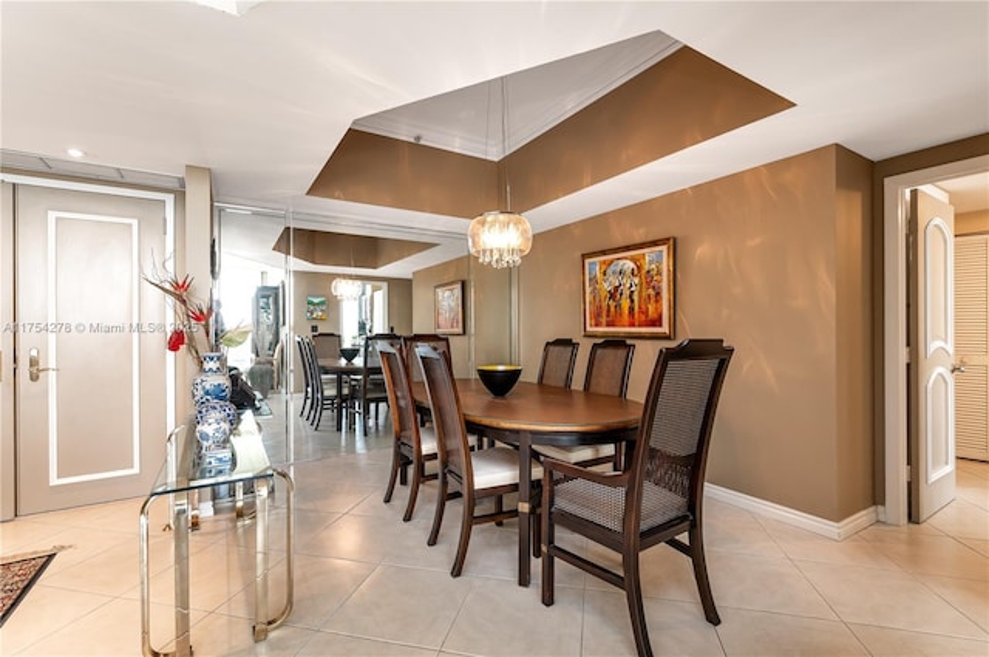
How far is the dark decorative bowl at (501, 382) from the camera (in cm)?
282.4
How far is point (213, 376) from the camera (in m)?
2.06
